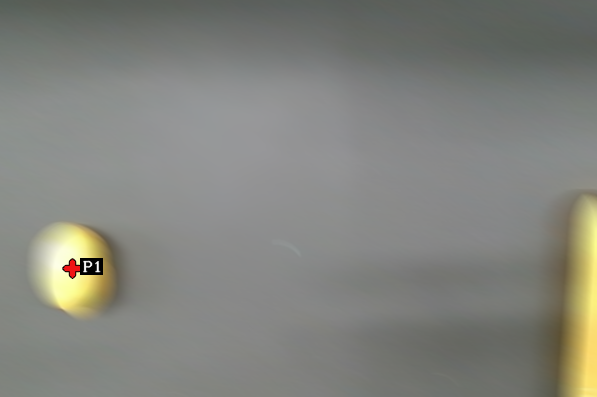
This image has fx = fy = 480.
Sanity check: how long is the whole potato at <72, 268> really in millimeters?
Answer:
93 millimeters.
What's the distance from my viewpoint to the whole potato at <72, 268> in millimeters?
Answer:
487 millimeters.
